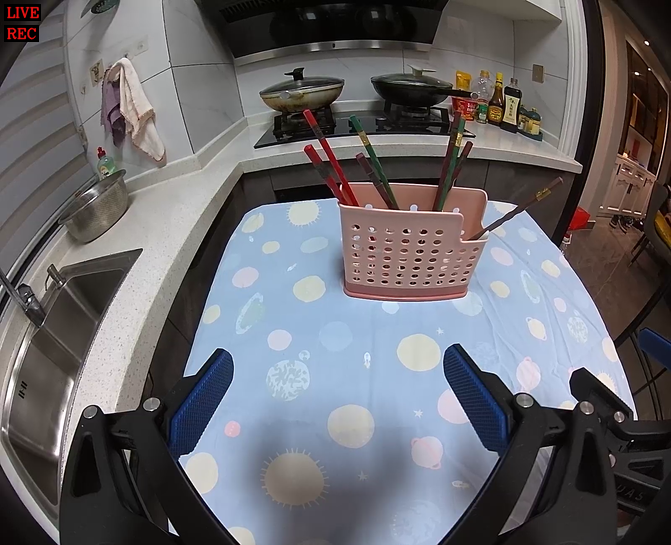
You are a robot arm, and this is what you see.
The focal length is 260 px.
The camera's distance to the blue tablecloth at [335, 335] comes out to 32 cm.
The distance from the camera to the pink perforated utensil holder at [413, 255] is 30 cm.
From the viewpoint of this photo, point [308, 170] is 72 cm away.
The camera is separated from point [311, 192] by 78 cm.
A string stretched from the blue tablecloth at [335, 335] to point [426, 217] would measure 18 cm.
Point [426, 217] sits 25 cm from the camera.
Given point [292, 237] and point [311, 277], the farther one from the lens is point [292, 237].
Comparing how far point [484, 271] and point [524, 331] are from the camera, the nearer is point [524, 331].
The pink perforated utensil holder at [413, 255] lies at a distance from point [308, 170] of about 54 cm.
